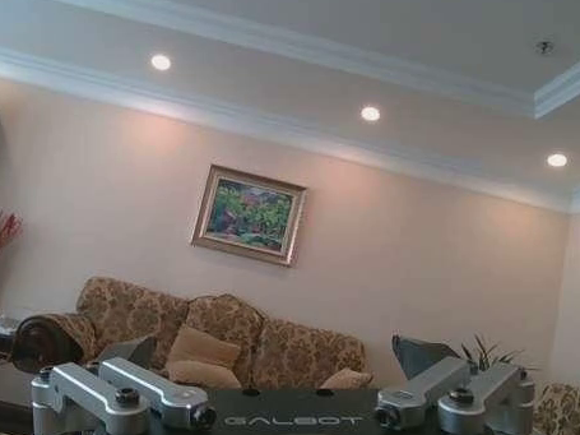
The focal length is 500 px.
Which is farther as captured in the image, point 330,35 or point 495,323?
point 495,323

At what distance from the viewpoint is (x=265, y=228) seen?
3851 millimetres

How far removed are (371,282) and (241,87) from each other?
177.3 centimetres

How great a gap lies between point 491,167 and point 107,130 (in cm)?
307.7

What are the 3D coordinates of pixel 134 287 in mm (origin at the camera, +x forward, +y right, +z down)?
(3383, -1082, 489)

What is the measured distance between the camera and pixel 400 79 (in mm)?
3121

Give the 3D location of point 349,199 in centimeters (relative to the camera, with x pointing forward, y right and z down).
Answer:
(401.2, 46.7, -13.9)

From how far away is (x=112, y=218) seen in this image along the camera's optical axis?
3697 millimetres

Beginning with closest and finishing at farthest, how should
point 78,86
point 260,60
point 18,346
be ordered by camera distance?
point 18,346 → point 260,60 → point 78,86

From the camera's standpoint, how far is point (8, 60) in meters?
3.77

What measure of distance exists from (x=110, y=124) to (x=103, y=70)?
41.4 centimetres

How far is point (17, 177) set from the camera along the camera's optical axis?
3.64 m

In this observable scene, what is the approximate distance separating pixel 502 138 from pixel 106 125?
2.93m

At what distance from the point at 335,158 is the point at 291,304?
1.21 m

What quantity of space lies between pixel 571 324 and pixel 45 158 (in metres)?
4.21

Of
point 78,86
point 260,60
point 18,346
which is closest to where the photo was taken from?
point 18,346

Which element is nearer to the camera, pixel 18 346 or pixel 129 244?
pixel 18 346

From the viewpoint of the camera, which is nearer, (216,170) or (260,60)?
(260,60)

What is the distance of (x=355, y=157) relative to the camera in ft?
13.37

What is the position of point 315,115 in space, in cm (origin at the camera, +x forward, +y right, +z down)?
(386.7, 18.8, -77.9)

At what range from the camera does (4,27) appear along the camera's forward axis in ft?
11.14

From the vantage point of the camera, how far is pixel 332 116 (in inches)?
150.98

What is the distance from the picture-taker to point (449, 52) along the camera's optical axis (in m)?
2.93
